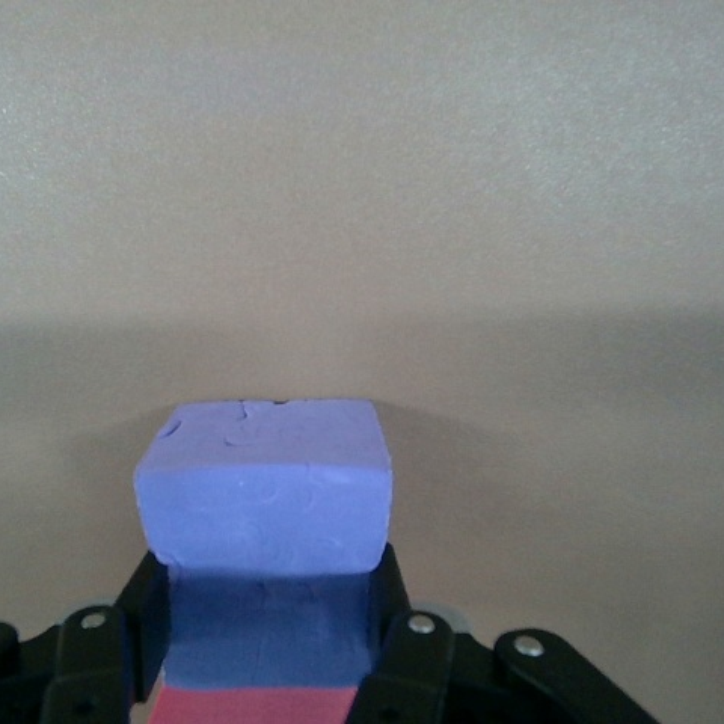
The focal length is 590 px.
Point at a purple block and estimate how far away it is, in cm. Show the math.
Location: (255, 489)
Endpoints: (136, 491), (391, 486)
Size in the image = sqrt((391 - 136)^2 + (491 - 486)^2) = 255 px
True size: about 5.7 cm
Depth = focal length * true size / size in the image = 590 * 5.7 / 255 = 13.2 cm
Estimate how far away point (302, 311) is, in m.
0.18
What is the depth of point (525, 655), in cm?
10.4
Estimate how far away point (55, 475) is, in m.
0.19
